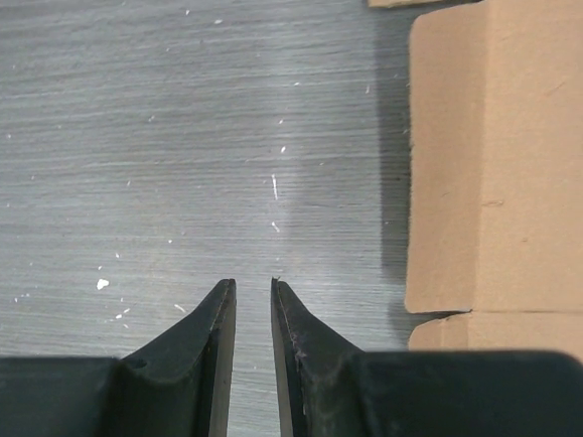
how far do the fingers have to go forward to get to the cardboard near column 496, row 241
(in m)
0.069
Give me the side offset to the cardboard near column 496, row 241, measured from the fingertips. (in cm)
14.8 right
